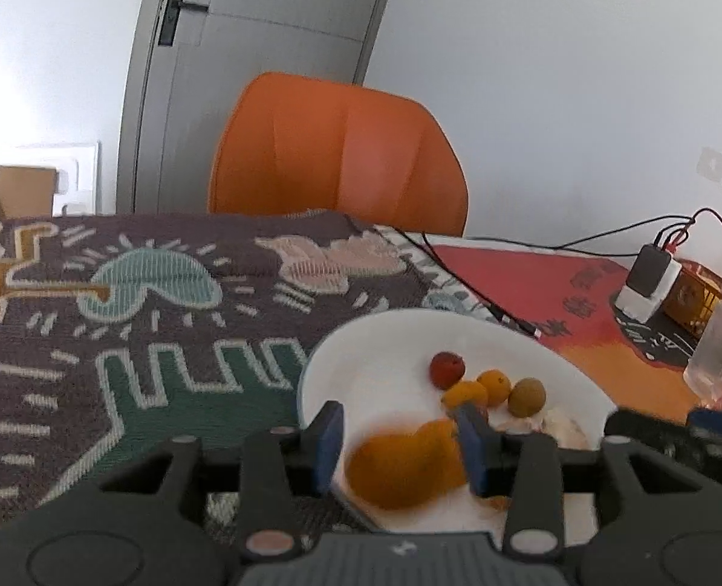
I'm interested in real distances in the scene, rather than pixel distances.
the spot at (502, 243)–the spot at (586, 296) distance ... 15.3 cm
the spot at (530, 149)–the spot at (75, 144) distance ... 143.5 cm
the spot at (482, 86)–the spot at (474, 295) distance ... 89.6 cm
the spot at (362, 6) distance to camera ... 146.2 cm
